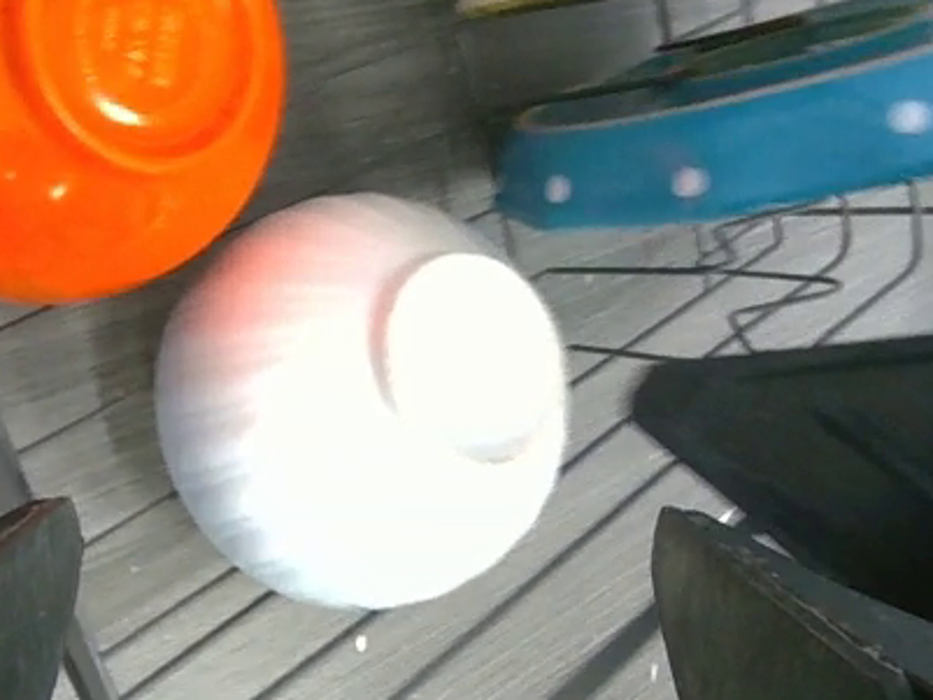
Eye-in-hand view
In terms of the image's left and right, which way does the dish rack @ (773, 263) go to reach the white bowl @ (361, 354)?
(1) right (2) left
(2) left
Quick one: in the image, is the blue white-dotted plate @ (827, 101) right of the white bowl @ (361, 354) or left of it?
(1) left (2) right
(2) right
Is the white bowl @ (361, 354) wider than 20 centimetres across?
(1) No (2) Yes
(1) No
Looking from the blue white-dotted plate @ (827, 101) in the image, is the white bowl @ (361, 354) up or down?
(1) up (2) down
(2) down
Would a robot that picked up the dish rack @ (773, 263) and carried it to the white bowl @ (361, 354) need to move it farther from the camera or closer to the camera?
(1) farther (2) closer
(2) closer
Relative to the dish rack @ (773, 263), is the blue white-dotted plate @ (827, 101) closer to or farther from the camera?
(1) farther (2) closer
(2) closer
